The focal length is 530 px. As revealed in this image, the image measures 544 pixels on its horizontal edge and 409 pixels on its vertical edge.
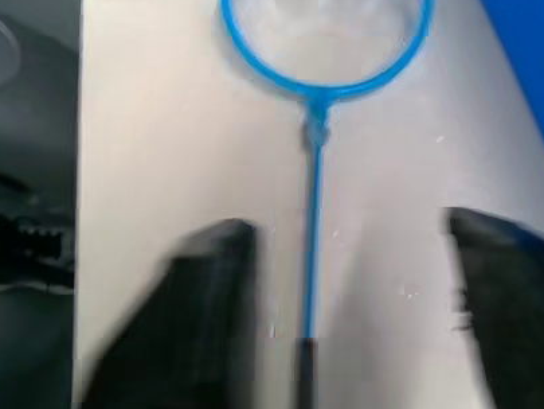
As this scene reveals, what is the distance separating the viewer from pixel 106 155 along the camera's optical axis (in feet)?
0.515

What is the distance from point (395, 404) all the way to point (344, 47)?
0.110 metres

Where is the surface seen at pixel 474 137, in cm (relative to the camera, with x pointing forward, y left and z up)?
(16.0, -6.4, 2.1)

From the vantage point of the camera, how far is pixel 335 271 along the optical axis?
0.139 meters

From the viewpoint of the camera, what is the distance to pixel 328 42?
172 millimetres

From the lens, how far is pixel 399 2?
171 mm

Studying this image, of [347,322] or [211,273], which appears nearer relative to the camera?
[211,273]

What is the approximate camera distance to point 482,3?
7.05 inches

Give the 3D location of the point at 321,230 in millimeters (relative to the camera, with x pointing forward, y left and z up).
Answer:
(145, -14, -7)

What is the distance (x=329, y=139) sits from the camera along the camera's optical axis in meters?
0.159

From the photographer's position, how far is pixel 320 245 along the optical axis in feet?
0.468

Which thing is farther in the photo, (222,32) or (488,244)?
(222,32)

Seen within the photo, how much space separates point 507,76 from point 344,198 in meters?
0.074

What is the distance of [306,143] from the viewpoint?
6.24 inches

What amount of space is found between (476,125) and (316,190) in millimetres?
58

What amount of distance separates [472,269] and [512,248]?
0.012 m

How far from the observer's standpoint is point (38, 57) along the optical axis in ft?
1.087

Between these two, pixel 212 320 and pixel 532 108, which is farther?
pixel 532 108

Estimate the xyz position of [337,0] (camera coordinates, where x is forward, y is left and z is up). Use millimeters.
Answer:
(175, -22, 69)

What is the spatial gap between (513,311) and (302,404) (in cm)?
6.7

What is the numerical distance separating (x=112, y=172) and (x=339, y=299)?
74 mm
